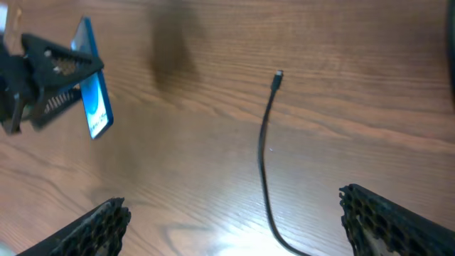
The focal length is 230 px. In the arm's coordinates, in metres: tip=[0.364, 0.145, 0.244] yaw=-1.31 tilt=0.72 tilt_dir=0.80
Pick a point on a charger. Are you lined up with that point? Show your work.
Charger: pixel (261, 153)
Spot straight below the gripper: (299, 180)
Offset right in the image ≈ -0.053 m
Offset up in the image ≈ 0.037 m
Image right, in the arm's axes = (cos(yaw), sin(yaw)) = (cos(-1.31), sin(-1.31)) = (0.258, -0.966)
Image up, in the arm's axes = (-sin(yaw), cos(yaw)) = (0.966, 0.258)
Move = offset right * image right + offset up * image up = -0.053 * (0.258, -0.966) + 0.037 * (0.966, 0.258) = (0.022, 0.061) m
New position = tip + move = (0.364, 0.145) + (0.022, 0.061) = (0.386, 0.206) m
Length of the move = sqrt(0.022^2 + 0.061^2) = 0.065 m
Lined up (within 0.02 m)? 0.065 >= 0.02, so no
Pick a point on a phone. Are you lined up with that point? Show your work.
Phone: pixel (96, 99)
Spot straight below the gripper: (299, 180)
Offset right in the image ≈ -0.234 m
Offset up in the image ≈ 0.103 m
Image right, in the arm's axes = (cos(yaw), sin(yaw)) = (cos(-1.31), sin(-1.31)) = (0.258, -0.966)
Image up, in the arm's axes = (-sin(yaw), cos(yaw)) = (0.966, 0.258)
Move = offset right * image right + offset up * image up = -0.234 * (0.258, -0.966) + 0.103 * (0.966, 0.258) = (0.039, 0.253) m
New position = tip + move = (0.364, 0.145) + (0.039, 0.253) = (0.403, 0.398) m
Length of the move = sqrt(0.039^2 + 0.253^2) = 0.256 m
Lined up (within 0.02 m)? 0.256 >= 0.02, so no
